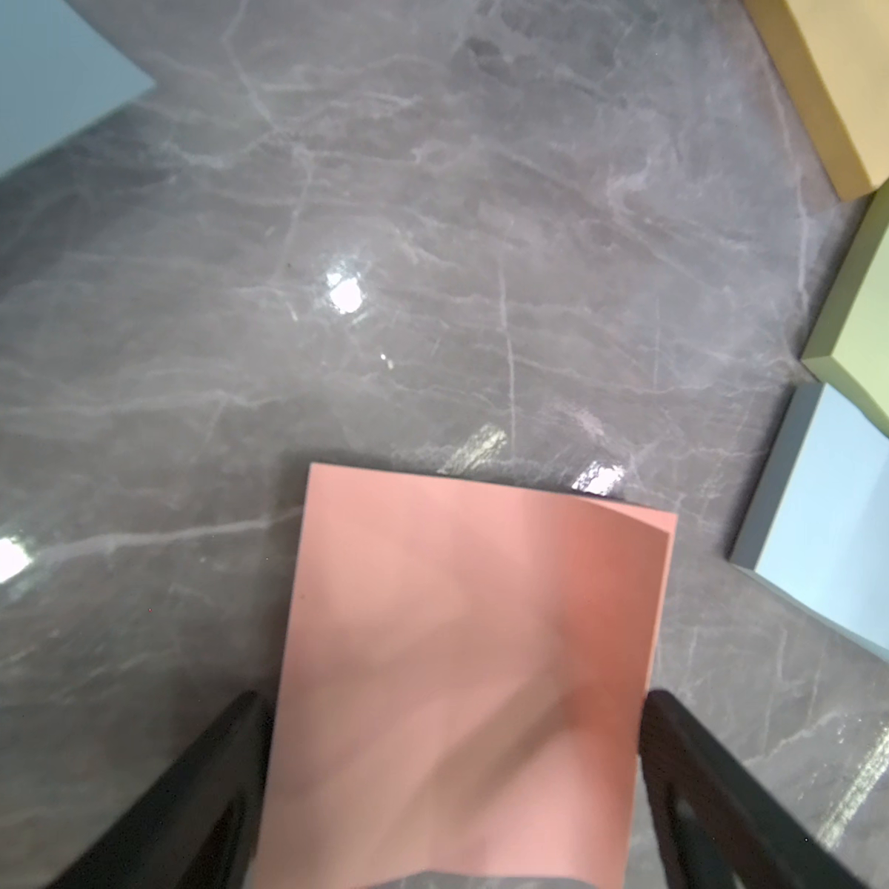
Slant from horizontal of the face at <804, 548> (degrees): 2°
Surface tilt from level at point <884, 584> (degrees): 25°
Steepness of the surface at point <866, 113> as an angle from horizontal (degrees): 7°
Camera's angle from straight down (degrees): 17°
